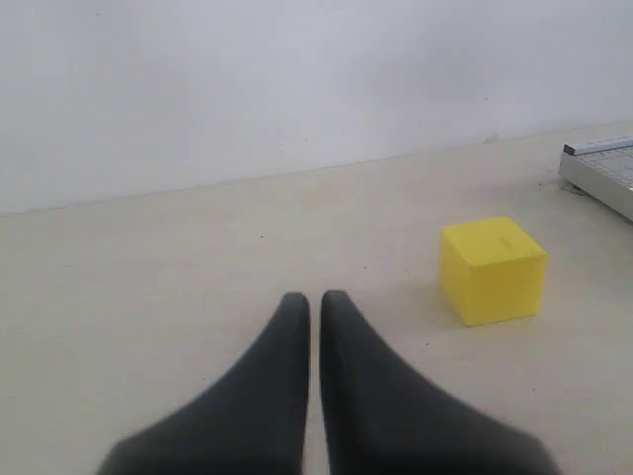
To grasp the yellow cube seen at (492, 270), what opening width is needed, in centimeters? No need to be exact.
9 centimeters
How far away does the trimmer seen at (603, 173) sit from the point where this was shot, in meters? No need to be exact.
0.52 meters
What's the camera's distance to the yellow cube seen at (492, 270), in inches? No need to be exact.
14 inches
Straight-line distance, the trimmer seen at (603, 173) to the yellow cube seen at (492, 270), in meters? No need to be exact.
0.25 meters
